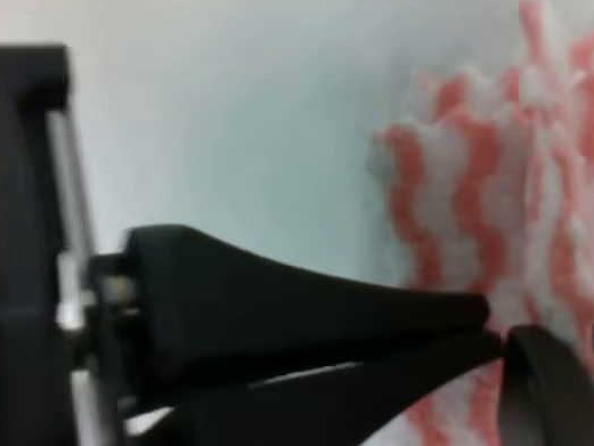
1. How far does the spot at (x=441, y=128) lie from the point of view of this shot? Tell me briefly.
Measured from the camera, the spot at (x=441, y=128) is 0.141m away.
2. From where this photo was taken, how far away is the spot at (x=498, y=151)? Tell me briefly.
From where the picture was taken, the spot at (x=498, y=151) is about 0.136m away.
3. Does the spot at (x=480, y=168) sit beyond the 0.31m mark from the camera?
no
